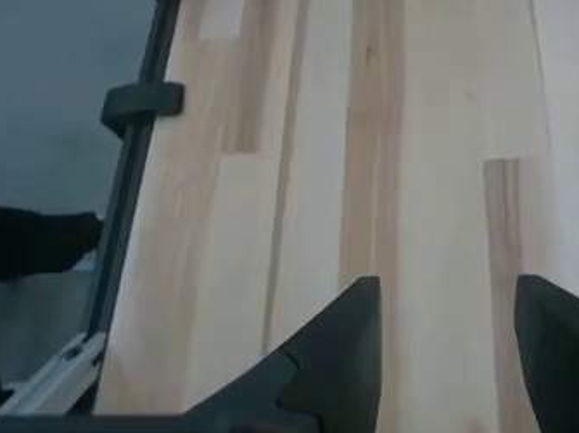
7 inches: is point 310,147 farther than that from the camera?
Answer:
Yep.
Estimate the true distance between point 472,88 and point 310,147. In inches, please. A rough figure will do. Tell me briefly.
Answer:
approx 5 inches
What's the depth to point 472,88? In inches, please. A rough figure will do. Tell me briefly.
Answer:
It's 14 inches away.
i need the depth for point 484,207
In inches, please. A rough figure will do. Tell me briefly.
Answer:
13 inches.
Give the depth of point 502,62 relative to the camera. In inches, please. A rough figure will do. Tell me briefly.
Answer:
Somewhere near 14 inches.
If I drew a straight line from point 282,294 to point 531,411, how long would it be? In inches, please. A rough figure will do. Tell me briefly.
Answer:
Best guess: 6 inches.
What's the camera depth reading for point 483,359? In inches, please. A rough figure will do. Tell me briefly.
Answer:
Looks like 12 inches.
